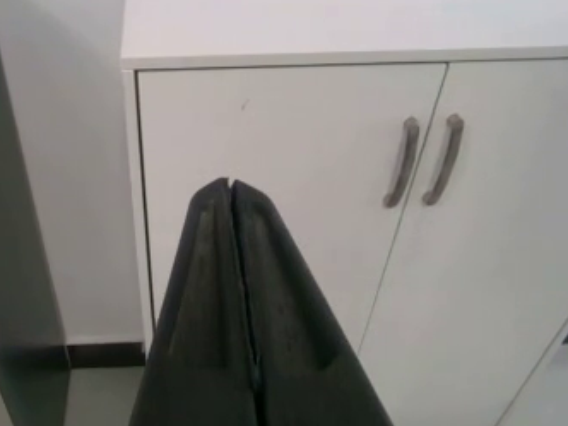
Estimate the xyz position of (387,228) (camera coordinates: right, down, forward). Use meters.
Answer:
(0.085, 0.013, 0.509)

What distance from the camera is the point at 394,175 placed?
1.538 ft

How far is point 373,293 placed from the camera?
563 millimetres

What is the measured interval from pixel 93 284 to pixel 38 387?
0.170 metres

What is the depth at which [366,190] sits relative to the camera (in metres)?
0.476

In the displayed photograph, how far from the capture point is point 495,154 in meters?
0.476

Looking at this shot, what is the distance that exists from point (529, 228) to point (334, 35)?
0.830ft

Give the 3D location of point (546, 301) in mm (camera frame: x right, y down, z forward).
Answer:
(250, 87, 605)

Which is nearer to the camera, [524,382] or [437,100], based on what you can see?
[437,100]

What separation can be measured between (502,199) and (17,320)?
508mm

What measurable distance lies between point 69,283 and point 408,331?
1.568 ft

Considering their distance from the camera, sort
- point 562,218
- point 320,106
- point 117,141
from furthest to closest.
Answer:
point 117,141 → point 562,218 → point 320,106

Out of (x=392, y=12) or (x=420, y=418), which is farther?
(x=420, y=418)

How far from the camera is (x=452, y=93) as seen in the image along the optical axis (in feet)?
1.421

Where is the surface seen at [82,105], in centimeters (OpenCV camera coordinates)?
(-23.1, -12.5, 63.2)

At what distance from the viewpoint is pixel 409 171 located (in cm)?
46.6

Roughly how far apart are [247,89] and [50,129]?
35.1 centimetres

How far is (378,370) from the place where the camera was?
650mm

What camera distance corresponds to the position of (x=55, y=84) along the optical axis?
61.0 centimetres

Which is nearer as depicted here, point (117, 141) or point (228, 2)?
point (228, 2)

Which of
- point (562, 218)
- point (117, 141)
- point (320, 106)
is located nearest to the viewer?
point (320, 106)

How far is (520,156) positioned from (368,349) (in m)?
0.253

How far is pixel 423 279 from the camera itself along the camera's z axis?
21.99 inches
